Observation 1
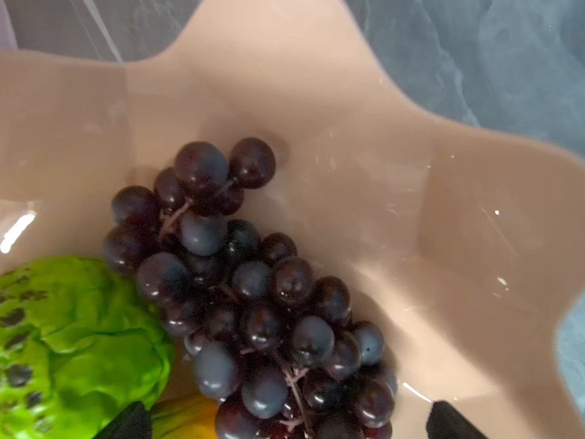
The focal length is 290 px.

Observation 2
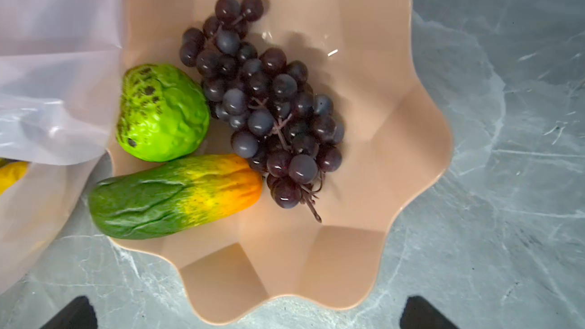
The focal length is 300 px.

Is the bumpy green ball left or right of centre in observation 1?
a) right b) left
b)
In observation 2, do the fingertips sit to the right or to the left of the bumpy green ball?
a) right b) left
a)
